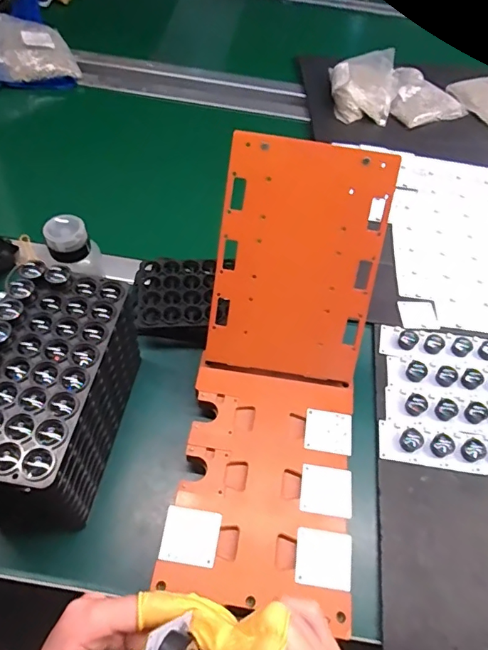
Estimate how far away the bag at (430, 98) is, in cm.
89.2
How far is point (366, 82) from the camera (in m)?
0.855
